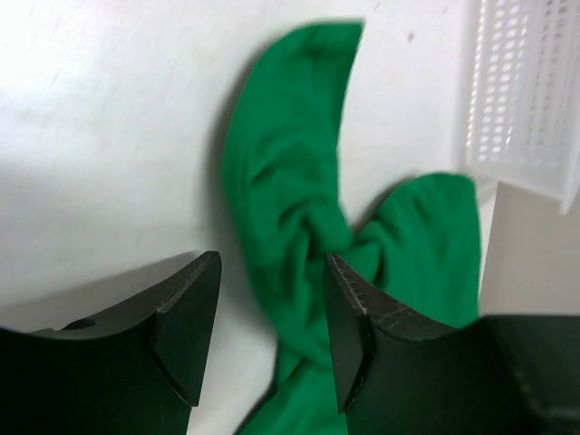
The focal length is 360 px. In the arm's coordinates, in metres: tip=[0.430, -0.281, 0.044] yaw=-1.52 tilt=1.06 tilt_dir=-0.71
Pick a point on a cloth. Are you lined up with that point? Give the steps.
Cloth: at (415, 251)
Going straight down, the gripper lands at: (233, 251)
Offset right in the image: about 0.156 m
Offset up in the image: about -0.030 m
Image right, in the arm's axes = (cos(yaw), sin(yaw)) = (cos(-1.52), sin(-1.52)) = (0.051, -0.999)
Image up, in the arm's axes = (-sin(yaw), cos(yaw)) = (0.999, 0.051)
Move = offset right * image right + offset up * image up = 0.156 * (0.051, -0.999) + (-0.030) * (0.999, 0.051) = (-0.022, -0.157) m
New position = tip + move = (0.430, -0.281) + (-0.022, -0.157) = (0.408, -0.438) m
Length of the move = sqrt((-0.022)^2 + (-0.157)^2) = 0.159 m
Lined up (within 0.02 m)? 0.159 >= 0.02, so no
